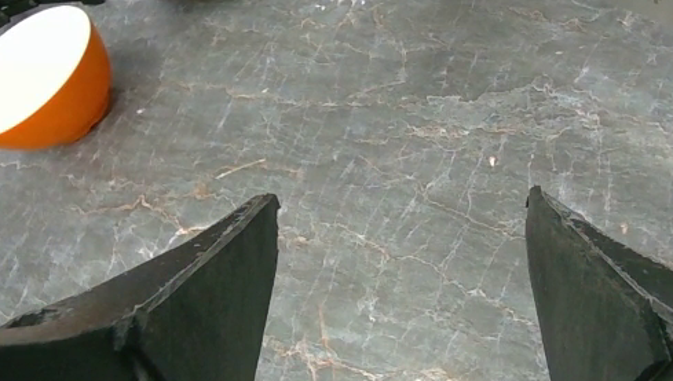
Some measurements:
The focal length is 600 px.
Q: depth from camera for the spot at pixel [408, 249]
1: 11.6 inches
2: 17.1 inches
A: 1
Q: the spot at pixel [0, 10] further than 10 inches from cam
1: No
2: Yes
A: 2
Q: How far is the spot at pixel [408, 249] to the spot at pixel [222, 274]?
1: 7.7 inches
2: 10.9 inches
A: 1
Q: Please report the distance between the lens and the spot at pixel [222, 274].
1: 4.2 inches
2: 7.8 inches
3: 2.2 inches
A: 1
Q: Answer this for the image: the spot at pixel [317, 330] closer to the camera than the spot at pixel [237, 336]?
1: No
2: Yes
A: 1
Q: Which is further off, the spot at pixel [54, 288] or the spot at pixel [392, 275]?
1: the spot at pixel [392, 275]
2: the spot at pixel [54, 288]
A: 2
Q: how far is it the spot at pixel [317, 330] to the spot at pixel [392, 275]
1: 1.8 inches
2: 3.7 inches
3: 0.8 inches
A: 1
